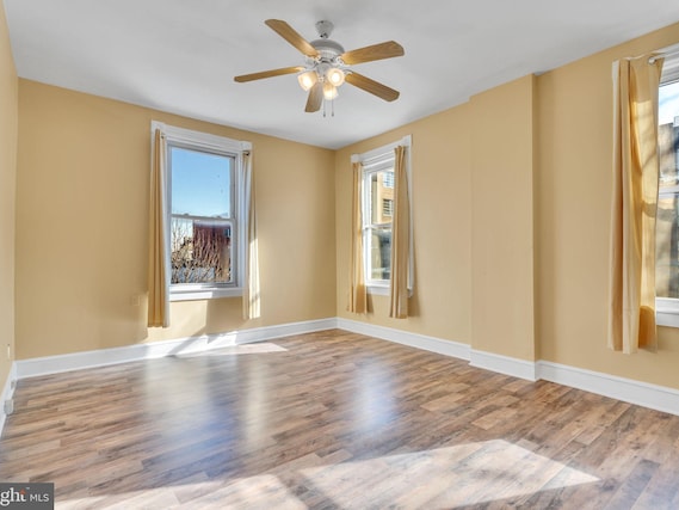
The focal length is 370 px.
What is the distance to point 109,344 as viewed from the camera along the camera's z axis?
390 centimetres

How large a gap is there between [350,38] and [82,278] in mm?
3367

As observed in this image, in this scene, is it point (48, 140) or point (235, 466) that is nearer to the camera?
point (235, 466)

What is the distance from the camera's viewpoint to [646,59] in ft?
8.39

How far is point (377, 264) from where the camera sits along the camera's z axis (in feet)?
17.1

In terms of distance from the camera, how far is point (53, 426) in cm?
249

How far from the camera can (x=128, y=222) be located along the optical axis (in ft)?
13.3

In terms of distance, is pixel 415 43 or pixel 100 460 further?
pixel 415 43

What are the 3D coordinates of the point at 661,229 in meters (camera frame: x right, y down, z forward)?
(2.35, -0.18, 2.62)

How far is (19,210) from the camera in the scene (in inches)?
137

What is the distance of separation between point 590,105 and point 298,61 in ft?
7.98

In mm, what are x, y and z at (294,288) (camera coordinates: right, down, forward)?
(-644, 478, 5345)

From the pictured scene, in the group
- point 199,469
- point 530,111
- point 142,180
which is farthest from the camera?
point 142,180

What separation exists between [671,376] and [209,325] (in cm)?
441

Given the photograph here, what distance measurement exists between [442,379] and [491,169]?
2.05 meters

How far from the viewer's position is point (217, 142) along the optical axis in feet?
15.2

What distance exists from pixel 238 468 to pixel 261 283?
3190 mm

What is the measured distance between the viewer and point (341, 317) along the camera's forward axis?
567 cm

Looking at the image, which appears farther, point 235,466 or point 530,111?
point 530,111

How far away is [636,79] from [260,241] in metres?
4.16

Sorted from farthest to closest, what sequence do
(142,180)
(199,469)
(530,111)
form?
(142,180) > (530,111) > (199,469)

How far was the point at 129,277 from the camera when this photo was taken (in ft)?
13.3

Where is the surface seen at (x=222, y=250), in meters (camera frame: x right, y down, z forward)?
(-1.49, -0.06, 4.80)
